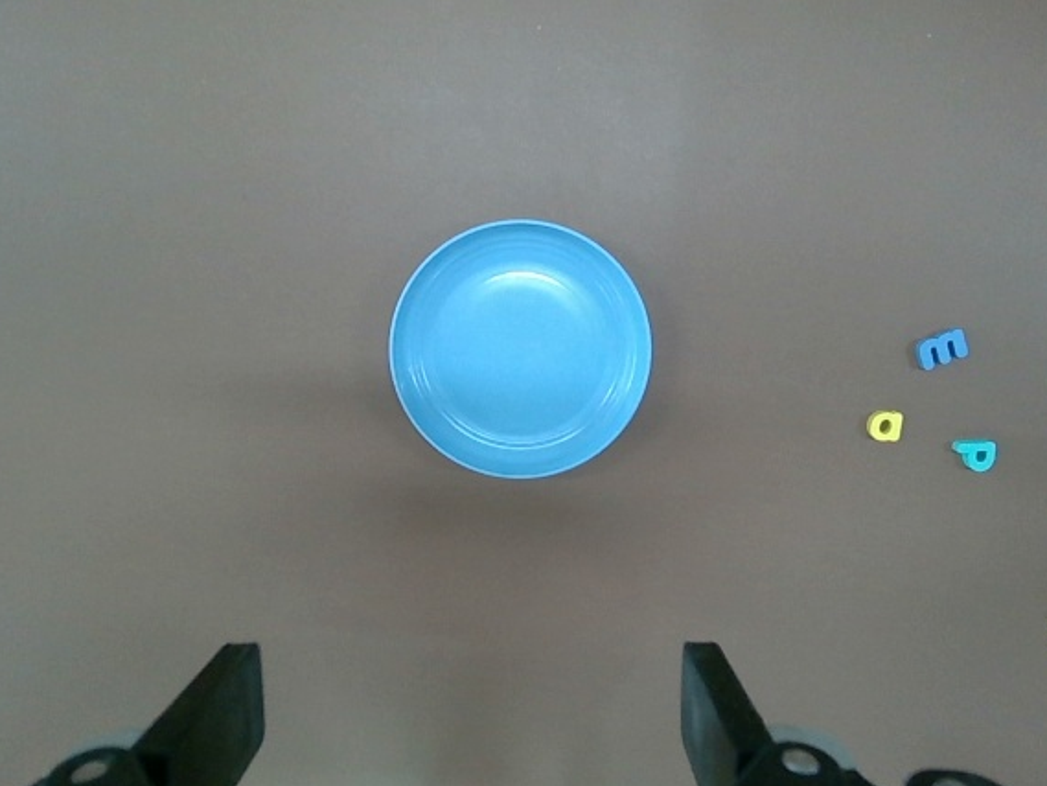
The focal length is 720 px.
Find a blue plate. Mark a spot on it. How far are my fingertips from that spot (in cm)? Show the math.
Where the fingertips would meet: at (474, 658), depth ≈ 16.4 cm
Blue plate: at (519, 326), depth ≈ 54.9 cm
Forward = object depth - fingertip depth = 54.9 - 16.4 = 38.5 cm
Right of the fingertips ≈ 1.1 cm
Down from the fingertips ≈ -11.0 cm
Total distance = √(forward² + right² + down²) = √(38.5² + 1.1² + (-11.0)²) = 40.1 cm
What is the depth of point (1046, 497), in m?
0.592
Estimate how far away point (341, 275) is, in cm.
54.9
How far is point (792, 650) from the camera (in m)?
0.615
